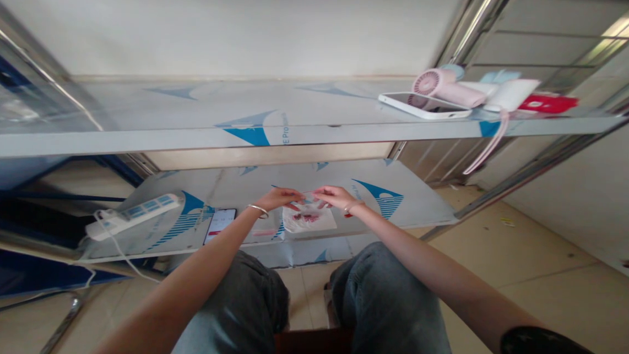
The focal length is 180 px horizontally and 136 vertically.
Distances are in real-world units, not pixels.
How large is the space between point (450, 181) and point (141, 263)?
214.1 cm

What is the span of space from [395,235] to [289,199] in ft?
0.755

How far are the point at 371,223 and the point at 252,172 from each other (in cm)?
63.3

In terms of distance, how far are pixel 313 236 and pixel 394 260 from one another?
0.302m

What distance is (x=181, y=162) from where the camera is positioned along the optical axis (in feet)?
2.624

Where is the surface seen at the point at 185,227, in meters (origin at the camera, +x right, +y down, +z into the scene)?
(-0.414, 0.214, 0.540)

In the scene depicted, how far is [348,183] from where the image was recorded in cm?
75.9

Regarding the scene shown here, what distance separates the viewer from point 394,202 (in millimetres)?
671

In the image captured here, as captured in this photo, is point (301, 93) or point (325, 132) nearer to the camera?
point (325, 132)

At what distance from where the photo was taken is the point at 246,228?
31.5 cm

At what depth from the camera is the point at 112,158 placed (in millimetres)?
657

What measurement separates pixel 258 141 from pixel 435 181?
1.751m

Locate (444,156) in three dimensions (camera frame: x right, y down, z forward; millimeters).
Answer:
(914, -193, 1289)

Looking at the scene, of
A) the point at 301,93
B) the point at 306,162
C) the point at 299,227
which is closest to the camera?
the point at 301,93

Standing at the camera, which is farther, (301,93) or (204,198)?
(204,198)

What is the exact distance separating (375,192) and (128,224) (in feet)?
2.788

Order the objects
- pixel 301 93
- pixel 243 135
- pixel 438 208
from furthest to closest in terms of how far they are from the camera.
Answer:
1. pixel 438 208
2. pixel 301 93
3. pixel 243 135

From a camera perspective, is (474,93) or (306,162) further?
(306,162)

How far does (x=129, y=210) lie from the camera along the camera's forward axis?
21.44 inches

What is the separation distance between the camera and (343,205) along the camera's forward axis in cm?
37.7

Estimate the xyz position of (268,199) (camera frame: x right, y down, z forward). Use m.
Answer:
(-0.102, 0.066, 0.380)

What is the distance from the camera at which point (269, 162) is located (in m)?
0.863

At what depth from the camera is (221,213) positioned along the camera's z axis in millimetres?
589
